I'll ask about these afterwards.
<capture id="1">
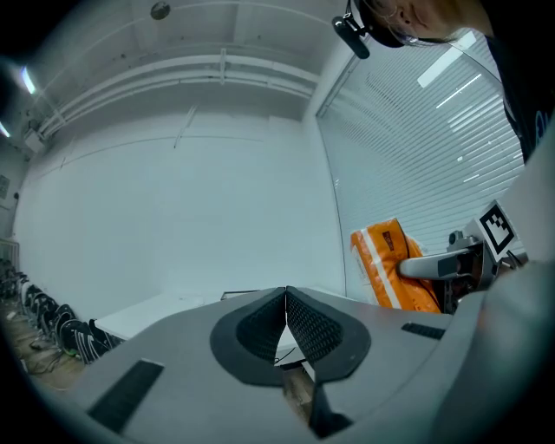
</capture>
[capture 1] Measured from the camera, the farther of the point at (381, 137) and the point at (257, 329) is the point at (381, 137).
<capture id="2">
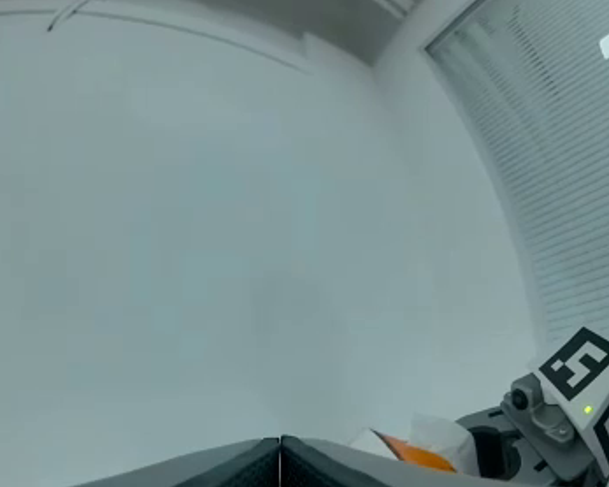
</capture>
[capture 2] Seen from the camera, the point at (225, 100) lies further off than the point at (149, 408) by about 26.6 centimeters.
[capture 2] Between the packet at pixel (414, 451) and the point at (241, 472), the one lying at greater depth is the packet at pixel (414, 451).
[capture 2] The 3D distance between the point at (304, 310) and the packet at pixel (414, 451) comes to 34.6 centimeters.
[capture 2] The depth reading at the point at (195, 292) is 38.2 centimeters.
